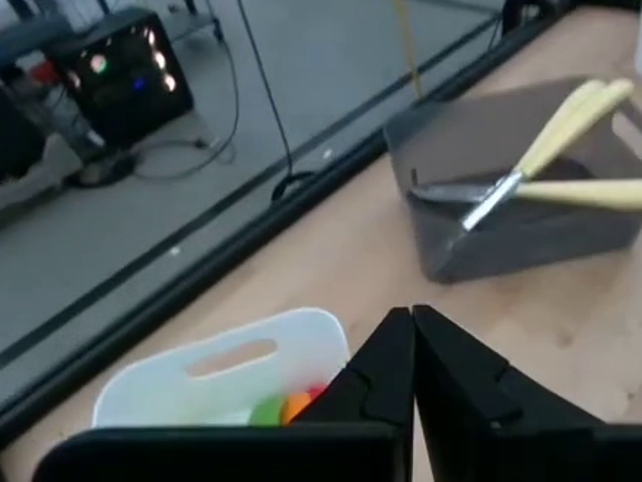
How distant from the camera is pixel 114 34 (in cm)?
216.0

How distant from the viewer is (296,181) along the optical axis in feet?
4.79

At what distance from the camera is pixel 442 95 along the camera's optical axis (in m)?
0.53

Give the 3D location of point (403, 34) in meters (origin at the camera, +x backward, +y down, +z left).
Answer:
(-2.693, -1.195, -0.479)

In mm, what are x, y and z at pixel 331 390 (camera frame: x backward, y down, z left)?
(-67, 21, -2)

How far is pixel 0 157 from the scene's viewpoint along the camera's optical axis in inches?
78.98

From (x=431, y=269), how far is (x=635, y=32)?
486mm

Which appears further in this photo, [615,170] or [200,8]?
[200,8]

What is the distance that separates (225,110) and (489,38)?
146.4 cm

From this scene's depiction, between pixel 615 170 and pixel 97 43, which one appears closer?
pixel 615 170

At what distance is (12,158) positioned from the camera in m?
2.03

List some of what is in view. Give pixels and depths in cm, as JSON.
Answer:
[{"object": "pale-handled knives", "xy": [571, 119], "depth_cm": 36.1}, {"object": "grey bin", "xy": [533, 228], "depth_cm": 31.6}]

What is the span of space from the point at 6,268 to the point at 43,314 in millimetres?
371

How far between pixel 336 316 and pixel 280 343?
86 millimetres

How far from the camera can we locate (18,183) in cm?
206.8

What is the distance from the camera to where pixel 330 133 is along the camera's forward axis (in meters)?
2.12

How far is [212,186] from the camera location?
200.3cm

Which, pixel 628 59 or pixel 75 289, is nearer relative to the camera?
pixel 628 59
